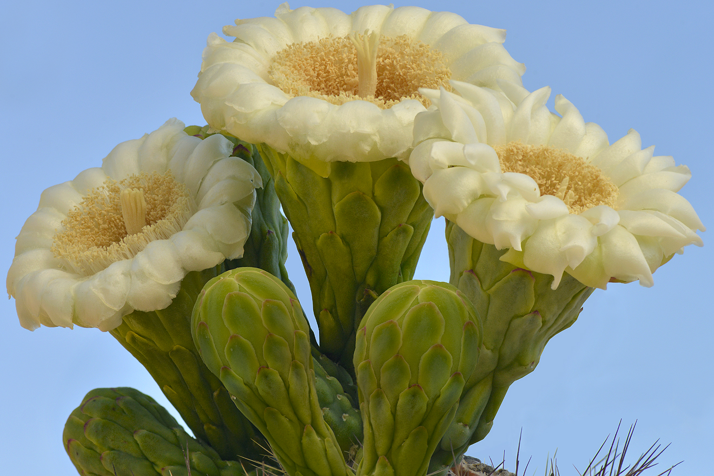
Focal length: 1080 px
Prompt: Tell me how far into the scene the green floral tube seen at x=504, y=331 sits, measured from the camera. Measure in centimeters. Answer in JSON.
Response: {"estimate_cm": 30.9}

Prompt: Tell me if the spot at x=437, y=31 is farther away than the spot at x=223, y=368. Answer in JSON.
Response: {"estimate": true}

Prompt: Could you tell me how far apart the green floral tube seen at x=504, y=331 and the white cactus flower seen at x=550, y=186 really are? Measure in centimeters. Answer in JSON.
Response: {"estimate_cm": 4.3}

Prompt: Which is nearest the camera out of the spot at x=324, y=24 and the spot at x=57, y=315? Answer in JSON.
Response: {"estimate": "spot at x=57, y=315"}

